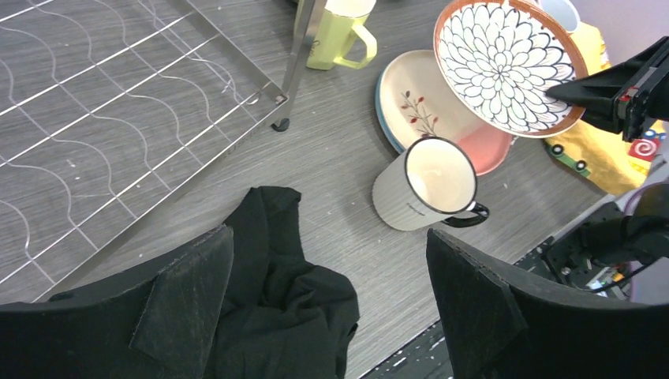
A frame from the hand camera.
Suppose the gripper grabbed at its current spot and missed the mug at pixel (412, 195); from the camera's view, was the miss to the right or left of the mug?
Left

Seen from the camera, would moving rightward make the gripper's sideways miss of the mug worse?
No

